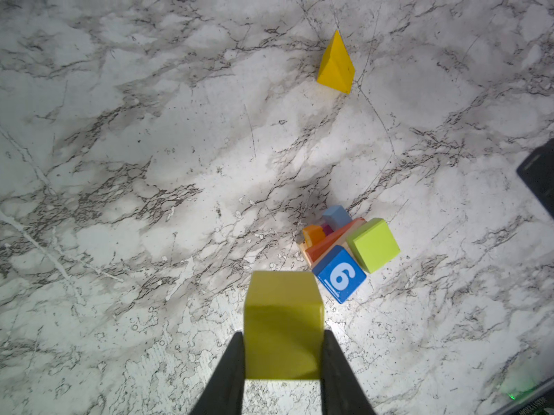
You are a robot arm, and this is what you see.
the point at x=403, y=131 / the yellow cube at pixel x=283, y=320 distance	0.278 meters.
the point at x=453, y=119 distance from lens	0.292 meters.
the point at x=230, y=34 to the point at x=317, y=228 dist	0.212 meters.
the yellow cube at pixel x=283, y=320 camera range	0.084 meters.
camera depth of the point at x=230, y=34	0.250 meters.
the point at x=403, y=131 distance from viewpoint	0.281 meters.
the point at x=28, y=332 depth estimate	0.219 meters.
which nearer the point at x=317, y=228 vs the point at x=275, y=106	The point at x=317, y=228.
